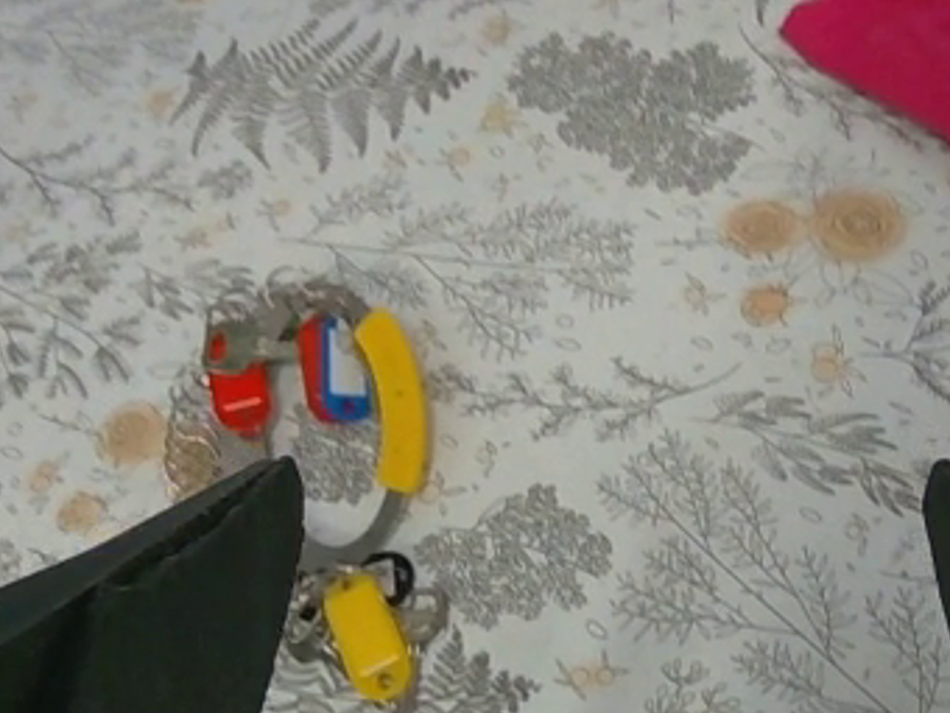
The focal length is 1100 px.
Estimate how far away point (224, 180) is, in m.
0.529
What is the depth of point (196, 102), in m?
0.558
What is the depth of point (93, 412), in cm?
47.3
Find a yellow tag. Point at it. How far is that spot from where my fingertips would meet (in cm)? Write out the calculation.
Where the fingertips would meet: at (616, 479), depth ≈ 14.9 cm
Yellow tag: at (373, 650), depth ≈ 39.7 cm
Ahead = object depth - fingertip depth = 39.7 - 14.9 = 24.8 cm
Right of the fingertips ≈ -9.0 cm
Down from the fingertips ≈ 9.3 cm
Total distance = √(ahead² + right² + down²) = √(24.8² + (-9.0)² + 9.3²) = 28.0 cm
